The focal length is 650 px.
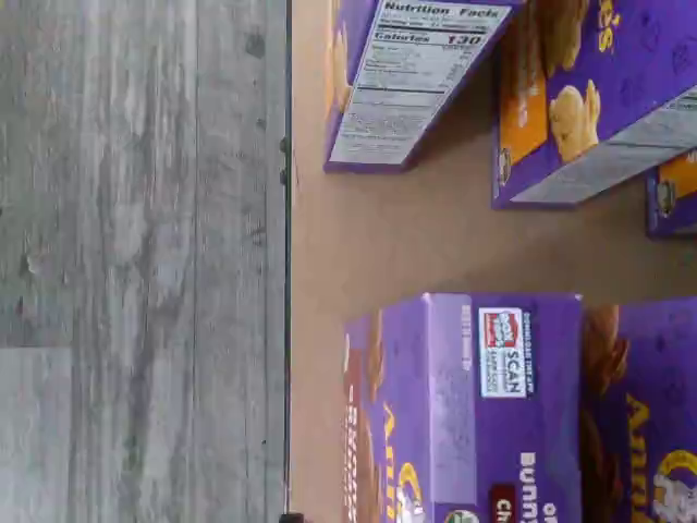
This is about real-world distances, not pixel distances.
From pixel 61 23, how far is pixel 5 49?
0.041 metres

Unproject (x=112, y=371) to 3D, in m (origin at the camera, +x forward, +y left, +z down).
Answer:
(0.438, 0.163, 0.065)

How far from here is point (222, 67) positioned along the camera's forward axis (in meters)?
0.463

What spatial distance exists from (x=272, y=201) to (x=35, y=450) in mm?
225

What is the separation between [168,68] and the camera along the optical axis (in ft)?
1.509

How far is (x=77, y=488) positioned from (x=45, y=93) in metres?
0.265

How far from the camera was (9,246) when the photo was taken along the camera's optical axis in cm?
44.0

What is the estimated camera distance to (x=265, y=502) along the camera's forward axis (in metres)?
0.438

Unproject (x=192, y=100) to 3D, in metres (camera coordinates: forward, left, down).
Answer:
(0.460, 0.115, -0.120)

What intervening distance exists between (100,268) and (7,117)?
0.121 m

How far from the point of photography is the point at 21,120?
44.8 centimetres

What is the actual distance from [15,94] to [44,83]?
0.020 m

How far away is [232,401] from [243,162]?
0.538 feet

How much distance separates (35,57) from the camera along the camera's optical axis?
1.484ft

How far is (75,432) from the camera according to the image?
0.432 metres

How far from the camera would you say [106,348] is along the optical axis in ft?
1.441

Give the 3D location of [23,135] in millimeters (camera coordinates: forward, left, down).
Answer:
(447, 226, -93)

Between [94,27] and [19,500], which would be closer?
[19,500]

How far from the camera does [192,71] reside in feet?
1.514
